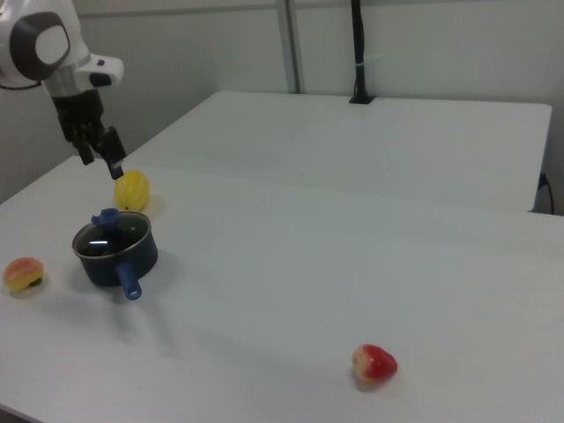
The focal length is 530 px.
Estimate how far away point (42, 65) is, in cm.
75.4
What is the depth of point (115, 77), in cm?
86.7
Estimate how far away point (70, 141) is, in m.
1.001
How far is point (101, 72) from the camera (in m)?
0.859
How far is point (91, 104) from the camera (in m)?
0.898
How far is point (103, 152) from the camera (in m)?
0.937
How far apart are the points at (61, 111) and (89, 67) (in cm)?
9.5
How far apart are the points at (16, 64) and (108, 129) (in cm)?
19.8
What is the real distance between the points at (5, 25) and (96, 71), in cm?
15.6
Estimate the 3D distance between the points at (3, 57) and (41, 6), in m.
0.099
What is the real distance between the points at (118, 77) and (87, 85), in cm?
5.1
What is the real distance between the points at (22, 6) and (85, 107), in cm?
18.6
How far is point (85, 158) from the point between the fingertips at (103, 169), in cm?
4.6
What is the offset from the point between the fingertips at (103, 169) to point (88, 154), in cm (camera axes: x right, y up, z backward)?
-3.3, 3.0, -1.5
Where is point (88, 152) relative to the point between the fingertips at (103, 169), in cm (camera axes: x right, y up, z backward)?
-3.3, 3.3, -1.4
